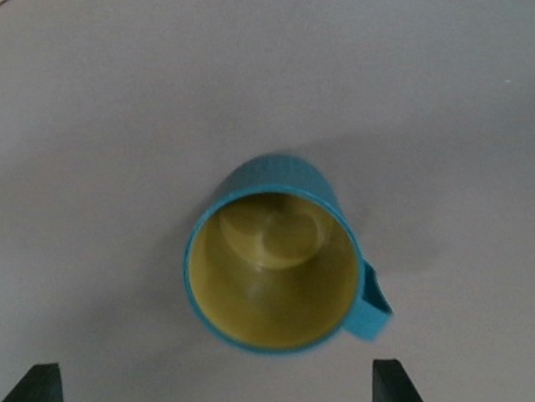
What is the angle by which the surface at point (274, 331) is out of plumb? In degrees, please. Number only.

4

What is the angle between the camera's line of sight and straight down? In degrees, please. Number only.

15

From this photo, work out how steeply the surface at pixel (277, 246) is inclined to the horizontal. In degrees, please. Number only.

3

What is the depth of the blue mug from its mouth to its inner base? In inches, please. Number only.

3.8

